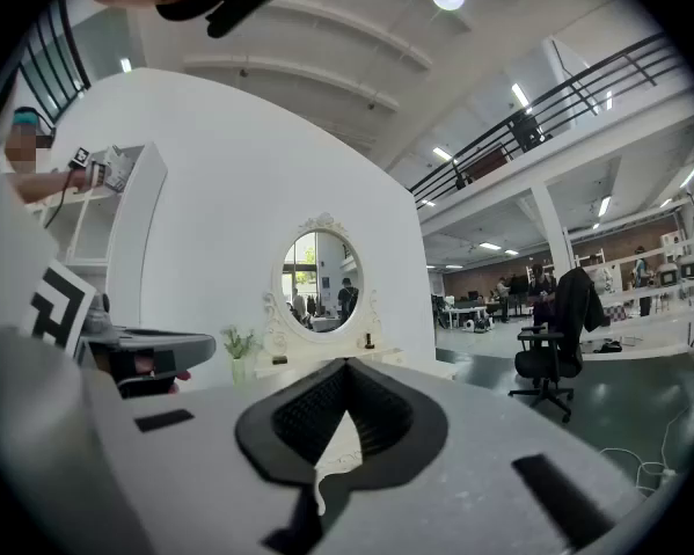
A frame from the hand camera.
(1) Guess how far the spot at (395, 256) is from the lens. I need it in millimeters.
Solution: Depth: 1200 mm.
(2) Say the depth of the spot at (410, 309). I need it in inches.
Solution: That's 47.0 in.
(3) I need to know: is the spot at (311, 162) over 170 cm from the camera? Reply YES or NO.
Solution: NO
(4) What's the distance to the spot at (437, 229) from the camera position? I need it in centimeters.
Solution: Depth: 323.6 cm.
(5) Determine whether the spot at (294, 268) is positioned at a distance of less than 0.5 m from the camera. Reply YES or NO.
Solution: NO
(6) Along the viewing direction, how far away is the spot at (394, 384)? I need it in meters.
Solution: Estimated at 0.077 m.
